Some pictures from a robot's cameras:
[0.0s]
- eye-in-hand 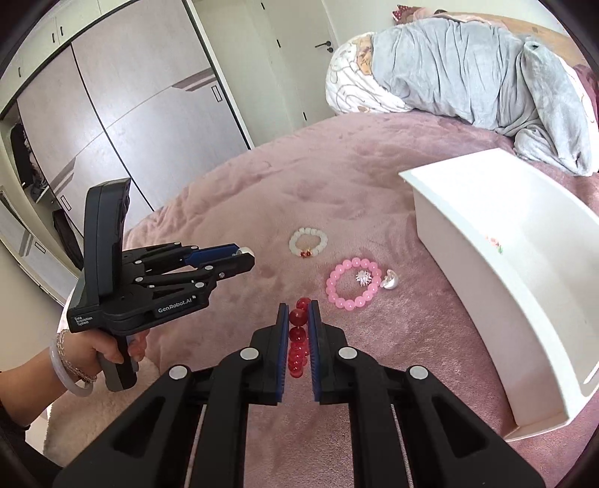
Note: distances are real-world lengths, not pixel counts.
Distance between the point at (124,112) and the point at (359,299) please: That's roughly 1851 mm.
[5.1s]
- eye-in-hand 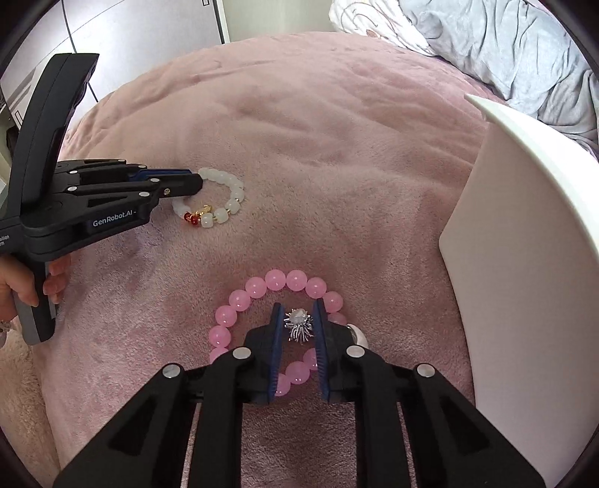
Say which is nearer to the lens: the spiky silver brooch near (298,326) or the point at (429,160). The spiky silver brooch near (298,326) is in front.
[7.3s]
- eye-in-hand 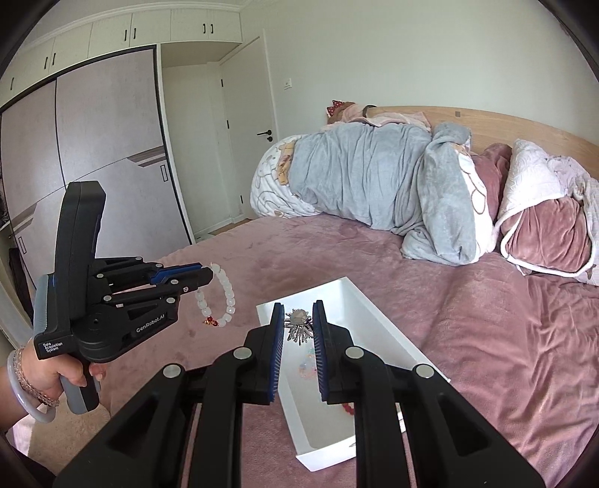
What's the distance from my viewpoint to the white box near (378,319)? 326 mm or so.
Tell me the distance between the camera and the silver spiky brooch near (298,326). The depth is 114 mm.
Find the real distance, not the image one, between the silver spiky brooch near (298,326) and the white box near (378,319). About 254 mm apart.
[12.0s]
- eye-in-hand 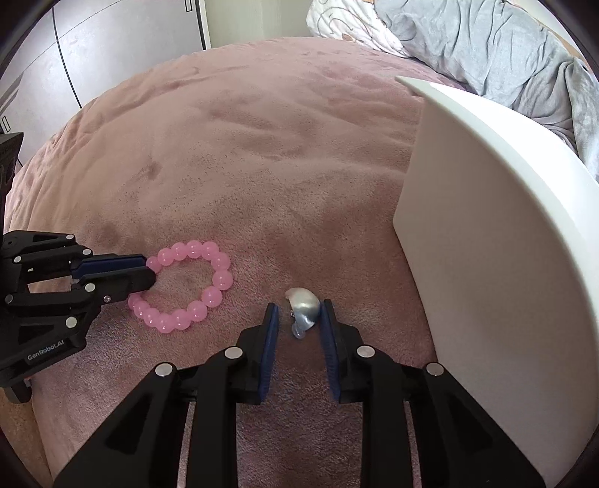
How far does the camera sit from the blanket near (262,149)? Around 195 mm.
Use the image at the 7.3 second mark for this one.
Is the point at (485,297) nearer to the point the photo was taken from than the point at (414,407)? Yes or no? no
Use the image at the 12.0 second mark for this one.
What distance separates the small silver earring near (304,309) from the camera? I'd estimate 112 mm.
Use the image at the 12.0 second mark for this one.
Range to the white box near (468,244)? The camera is 71 mm from the white box near (468,244).
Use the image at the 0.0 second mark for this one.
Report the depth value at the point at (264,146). I'd say 679 mm.
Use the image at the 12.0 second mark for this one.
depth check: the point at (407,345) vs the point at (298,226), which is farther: The point at (298,226) is farther.
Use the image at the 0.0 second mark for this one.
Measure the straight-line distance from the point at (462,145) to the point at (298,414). My estimate is 667 mm.
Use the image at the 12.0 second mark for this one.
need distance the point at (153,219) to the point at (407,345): ~191 mm
